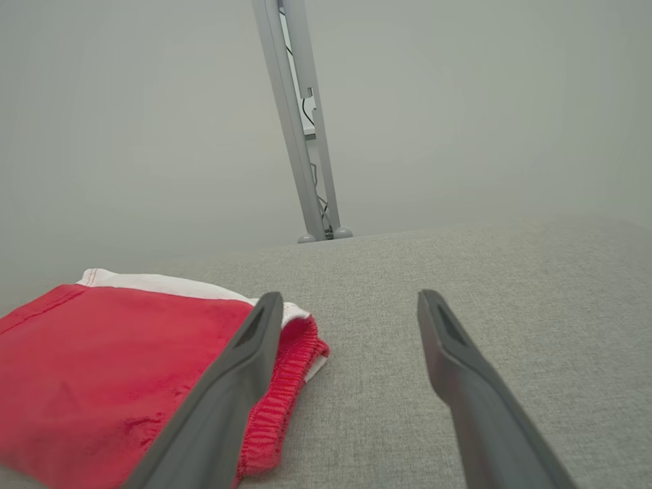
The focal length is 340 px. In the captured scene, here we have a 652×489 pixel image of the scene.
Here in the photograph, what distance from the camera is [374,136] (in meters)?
0.61

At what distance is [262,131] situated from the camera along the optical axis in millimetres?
613

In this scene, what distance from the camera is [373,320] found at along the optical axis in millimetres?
238

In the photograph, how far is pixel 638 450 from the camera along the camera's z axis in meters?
0.13

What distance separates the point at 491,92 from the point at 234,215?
1.689ft

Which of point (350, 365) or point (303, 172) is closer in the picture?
point (350, 365)

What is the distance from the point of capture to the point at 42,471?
0.540ft

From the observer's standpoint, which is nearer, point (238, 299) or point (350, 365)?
point (350, 365)

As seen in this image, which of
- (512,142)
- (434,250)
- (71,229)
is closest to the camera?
(434,250)

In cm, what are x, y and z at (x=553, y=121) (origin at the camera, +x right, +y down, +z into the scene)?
(39.5, -21.5, 57.2)

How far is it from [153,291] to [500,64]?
597 millimetres

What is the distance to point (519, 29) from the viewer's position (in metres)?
0.52

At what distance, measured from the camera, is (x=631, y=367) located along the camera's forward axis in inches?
6.71

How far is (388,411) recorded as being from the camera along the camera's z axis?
0.559 ft

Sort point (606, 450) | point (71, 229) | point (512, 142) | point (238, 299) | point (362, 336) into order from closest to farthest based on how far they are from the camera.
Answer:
point (606, 450), point (362, 336), point (238, 299), point (512, 142), point (71, 229)

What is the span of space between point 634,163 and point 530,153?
0.20 metres

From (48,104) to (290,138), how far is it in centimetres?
41.6

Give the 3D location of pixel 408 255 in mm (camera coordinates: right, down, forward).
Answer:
(80, 11, 325)

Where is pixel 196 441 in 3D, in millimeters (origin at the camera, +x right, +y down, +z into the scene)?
(-23, 35, 58)

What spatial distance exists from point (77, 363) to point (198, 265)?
0.16 m

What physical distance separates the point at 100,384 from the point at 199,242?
1.739 feet

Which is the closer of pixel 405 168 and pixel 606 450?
pixel 606 450

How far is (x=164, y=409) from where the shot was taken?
0.592ft
